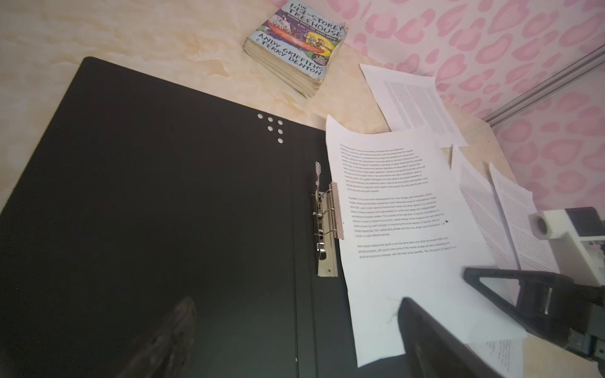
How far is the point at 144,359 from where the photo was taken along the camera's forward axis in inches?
2.53

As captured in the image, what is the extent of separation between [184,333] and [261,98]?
0.284 m

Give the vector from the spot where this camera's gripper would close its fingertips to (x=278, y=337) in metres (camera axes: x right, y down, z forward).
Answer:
(-0.015, 0.079, 0.102)

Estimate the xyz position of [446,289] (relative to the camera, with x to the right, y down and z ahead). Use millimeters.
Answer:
(209, 131, 292)

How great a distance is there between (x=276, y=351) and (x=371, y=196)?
22.5cm

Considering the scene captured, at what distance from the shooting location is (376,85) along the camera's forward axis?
46.9 cm

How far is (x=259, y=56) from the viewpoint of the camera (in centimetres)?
32.7

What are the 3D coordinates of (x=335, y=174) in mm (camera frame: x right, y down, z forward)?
(56, -17, 304)

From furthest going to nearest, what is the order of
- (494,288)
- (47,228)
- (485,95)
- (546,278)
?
(485,95)
(494,288)
(546,278)
(47,228)

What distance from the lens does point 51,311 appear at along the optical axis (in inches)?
5.67

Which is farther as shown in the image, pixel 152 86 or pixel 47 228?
pixel 152 86

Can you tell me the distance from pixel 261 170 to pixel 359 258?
16.1cm

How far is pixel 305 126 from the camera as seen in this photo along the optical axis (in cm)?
32.1

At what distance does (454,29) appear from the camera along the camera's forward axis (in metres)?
0.497

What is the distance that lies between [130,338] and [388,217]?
31.1 centimetres

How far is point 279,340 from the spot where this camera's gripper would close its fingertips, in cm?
13.1

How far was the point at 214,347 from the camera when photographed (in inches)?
6.83

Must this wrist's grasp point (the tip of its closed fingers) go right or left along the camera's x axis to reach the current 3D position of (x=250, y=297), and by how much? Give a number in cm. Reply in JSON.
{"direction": "left", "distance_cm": 4.3}

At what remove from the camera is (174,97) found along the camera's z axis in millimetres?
245

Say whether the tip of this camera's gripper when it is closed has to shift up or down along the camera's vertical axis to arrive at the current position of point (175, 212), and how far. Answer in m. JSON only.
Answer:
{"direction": "up", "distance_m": 0.029}

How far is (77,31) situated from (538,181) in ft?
3.369

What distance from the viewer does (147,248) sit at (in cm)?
18.0

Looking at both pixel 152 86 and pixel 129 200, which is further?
pixel 152 86

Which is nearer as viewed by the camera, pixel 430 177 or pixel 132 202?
pixel 132 202

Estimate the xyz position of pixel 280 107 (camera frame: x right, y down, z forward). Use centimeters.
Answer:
(-2.4, -11.3, 31.6)

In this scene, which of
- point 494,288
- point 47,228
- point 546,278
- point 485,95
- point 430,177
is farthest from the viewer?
point 485,95

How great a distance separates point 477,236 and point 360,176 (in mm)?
212
